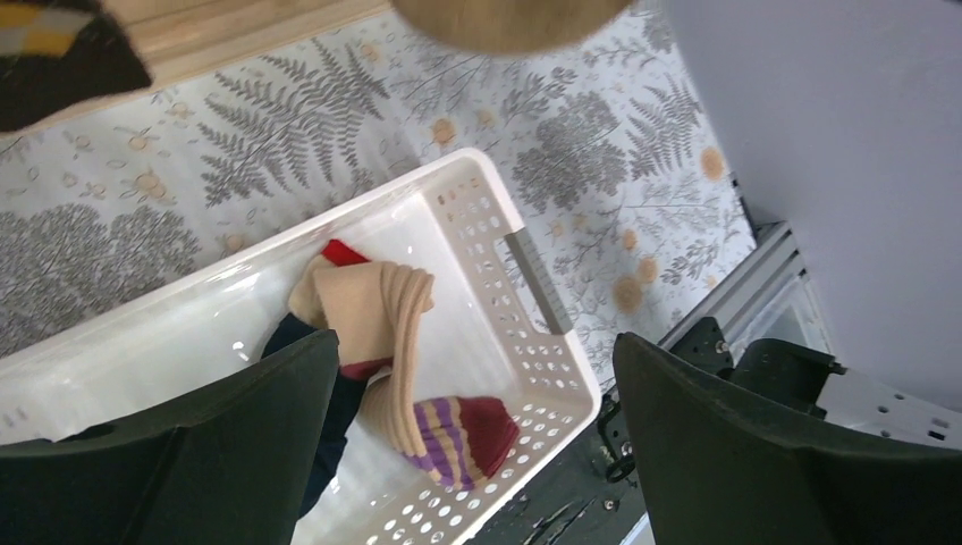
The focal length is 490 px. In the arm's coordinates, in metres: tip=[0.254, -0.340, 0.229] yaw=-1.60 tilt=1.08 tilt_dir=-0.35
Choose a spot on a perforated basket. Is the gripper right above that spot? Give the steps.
Perforated basket: pixel (432, 221)
Spot straight below the gripper: (318, 337)
Offset right in the image ≈ 0.082 m
Offset up in the image ≈ 0.091 m
Image right, in the arm's axes = (cos(yaw), sin(yaw)) = (cos(-1.60), sin(-1.60)) = (-0.029, -1.000)
Image up, in the arm's axes = (-sin(yaw), cos(yaw)) = (1.000, -0.029)
Move = offset right * image right + offset up * image up = 0.082 * (-0.029, -1.000) + 0.091 * (1.000, -0.029) = (0.089, -0.085) m
Goal = tip + move = (0.254, -0.340) + (0.089, -0.085) = (0.343, -0.425) m
Distance to move = sqrt(0.089^2 + (-0.085)^2) = 0.123 m
Lined up (within 0.02 m)? 0.123 >= 0.02, so no
